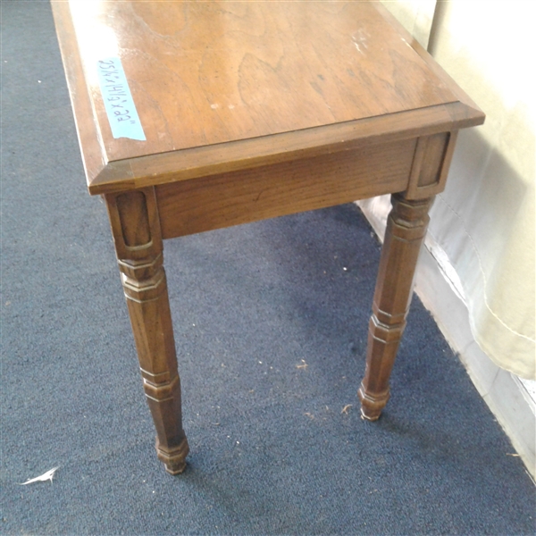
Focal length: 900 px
- closer: the corner post of table at (x=401, y=265) or the blue label sticker: the blue label sticker
- closer: the carved corner block at (x=431, y=165) or point (x=362, y=411): the carved corner block at (x=431, y=165)
- closer: point (x=90, y=1) or point (x=349, y=453): point (x=90, y=1)
- closer: the turned wooden leg at (x=151, y=316) or point (x=31, y=314): the turned wooden leg at (x=151, y=316)
- estimated 3D distance, the carved corner block at (x=431, y=165) to the turned wooden leg at (x=151, y=316): 0.4 m
